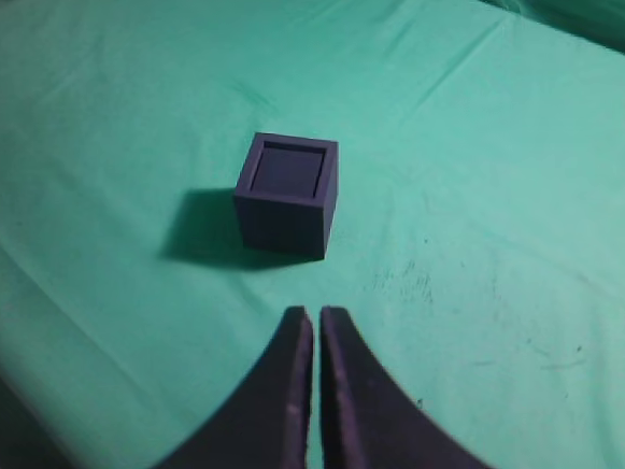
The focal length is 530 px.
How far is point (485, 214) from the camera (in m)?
0.544
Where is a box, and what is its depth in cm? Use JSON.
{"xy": [288, 194], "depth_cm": 46.0}
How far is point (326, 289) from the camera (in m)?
0.491
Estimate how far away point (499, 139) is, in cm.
61.4
